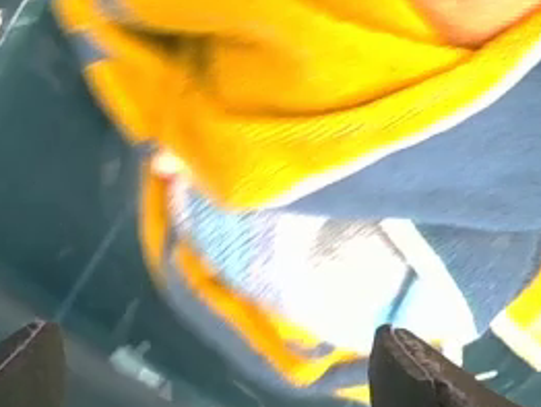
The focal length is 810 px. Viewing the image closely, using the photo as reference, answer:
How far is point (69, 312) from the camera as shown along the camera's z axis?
0.294 meters

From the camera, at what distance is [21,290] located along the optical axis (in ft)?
0.959

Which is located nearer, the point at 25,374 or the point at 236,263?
the point at 25,374

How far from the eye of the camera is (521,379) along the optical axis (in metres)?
0.312

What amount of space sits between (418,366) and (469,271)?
0.145 metres

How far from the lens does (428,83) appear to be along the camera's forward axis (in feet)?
0.697

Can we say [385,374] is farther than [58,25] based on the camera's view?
No

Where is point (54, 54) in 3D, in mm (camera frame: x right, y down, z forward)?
(-79, -54, 295)

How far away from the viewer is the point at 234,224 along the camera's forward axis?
0.242 metres

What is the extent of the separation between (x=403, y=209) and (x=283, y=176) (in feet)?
0.141

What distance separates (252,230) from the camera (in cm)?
24.5

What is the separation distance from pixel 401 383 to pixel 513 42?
117mm

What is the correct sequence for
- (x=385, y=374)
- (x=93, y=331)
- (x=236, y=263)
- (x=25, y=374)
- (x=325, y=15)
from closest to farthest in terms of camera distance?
(x=25, y=374)
(x=385, y=374)
(x=325, y=15)
(x=236, y=263)
(x=93, y=331)

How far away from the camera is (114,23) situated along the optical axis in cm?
24.8

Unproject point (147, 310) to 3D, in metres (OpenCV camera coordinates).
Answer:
(-0.046, 0.040, 0.296)

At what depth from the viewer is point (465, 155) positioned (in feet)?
0.772

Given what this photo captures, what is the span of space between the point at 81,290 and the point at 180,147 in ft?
0.281

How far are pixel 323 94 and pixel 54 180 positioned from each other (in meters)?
0.125

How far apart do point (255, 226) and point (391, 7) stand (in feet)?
0.250

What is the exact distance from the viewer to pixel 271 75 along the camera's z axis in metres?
0.215

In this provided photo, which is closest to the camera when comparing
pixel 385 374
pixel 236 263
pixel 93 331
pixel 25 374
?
pixel 25 374

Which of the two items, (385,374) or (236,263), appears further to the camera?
(236,263)

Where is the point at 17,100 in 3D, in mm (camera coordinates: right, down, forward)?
(-93, -38, 294)
